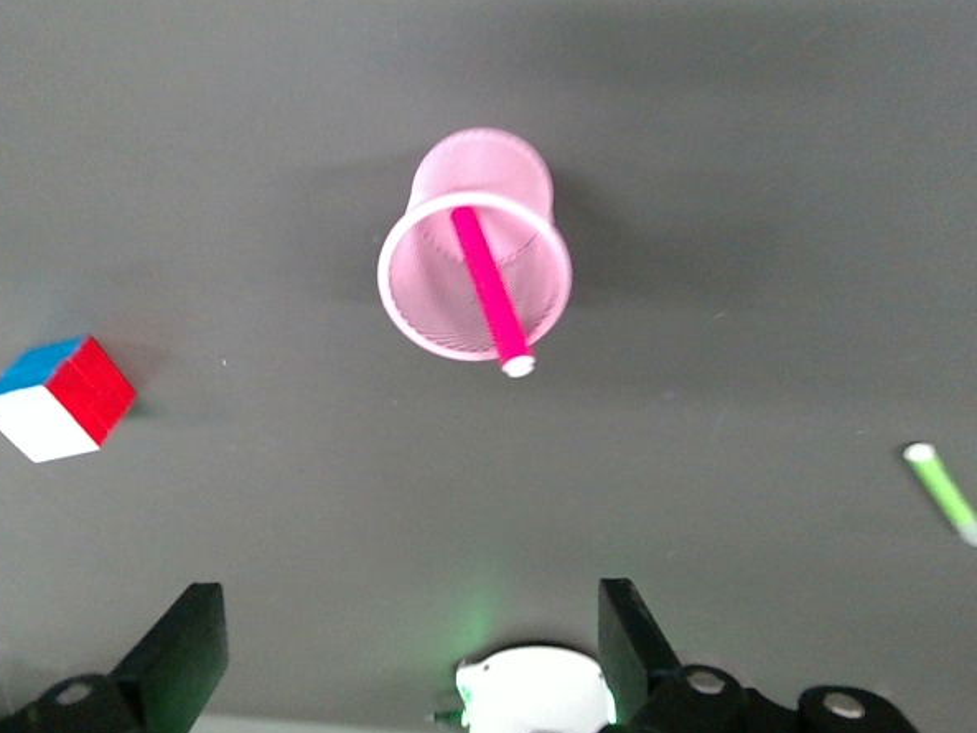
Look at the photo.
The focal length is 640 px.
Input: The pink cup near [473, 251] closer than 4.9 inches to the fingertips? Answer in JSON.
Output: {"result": false}
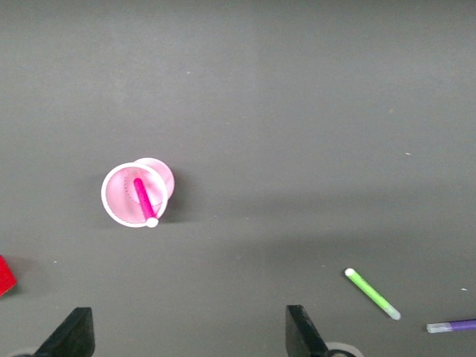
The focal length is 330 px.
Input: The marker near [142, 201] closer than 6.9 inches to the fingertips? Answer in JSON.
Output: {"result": false}
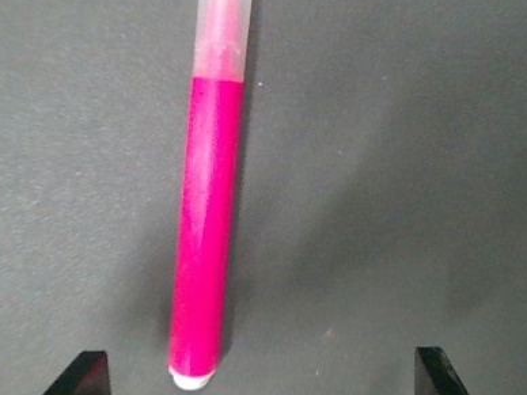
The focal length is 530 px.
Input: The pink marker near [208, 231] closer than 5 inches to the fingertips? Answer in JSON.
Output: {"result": true}
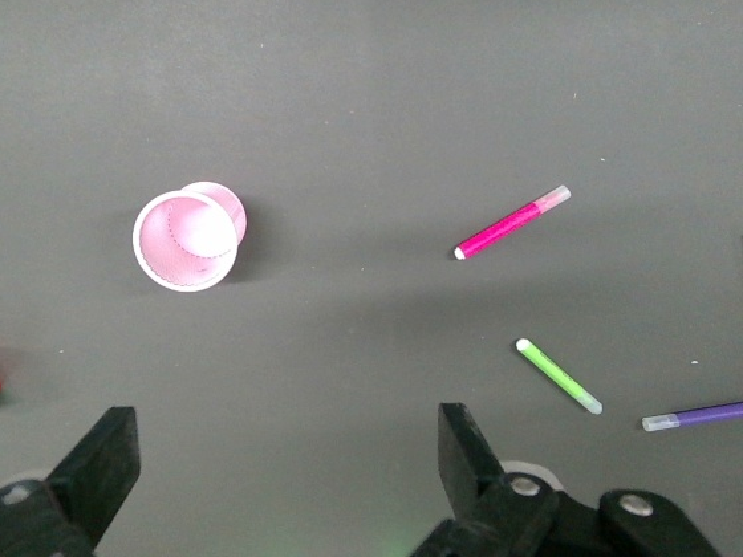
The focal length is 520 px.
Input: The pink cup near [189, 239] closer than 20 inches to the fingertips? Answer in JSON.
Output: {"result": true}
